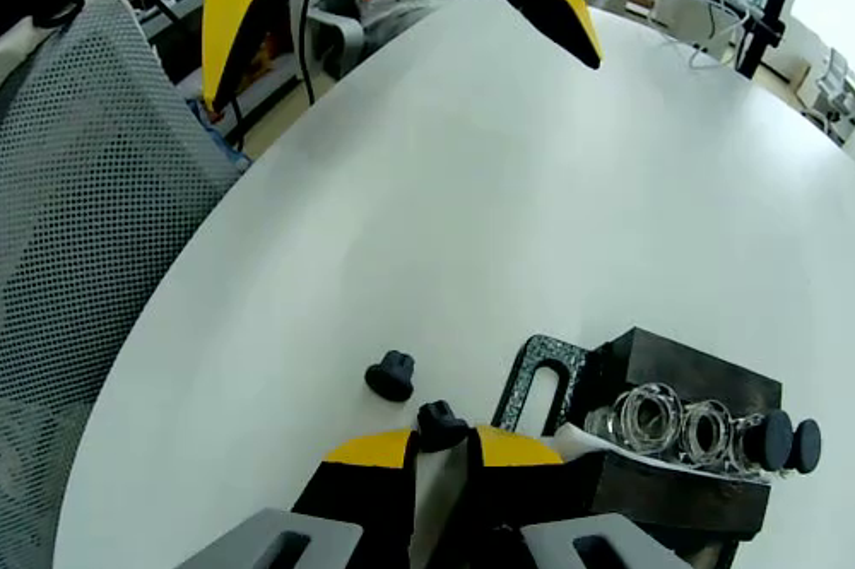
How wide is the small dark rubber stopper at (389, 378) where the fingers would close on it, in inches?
Width-wise, the small dark rubber stopper at (389, 378) comes in at 0.7 inches.
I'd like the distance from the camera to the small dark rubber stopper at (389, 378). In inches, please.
Seen from the camera, the small dark rubber stopper at (389, 378) lies at a depth of 4.9 inches.
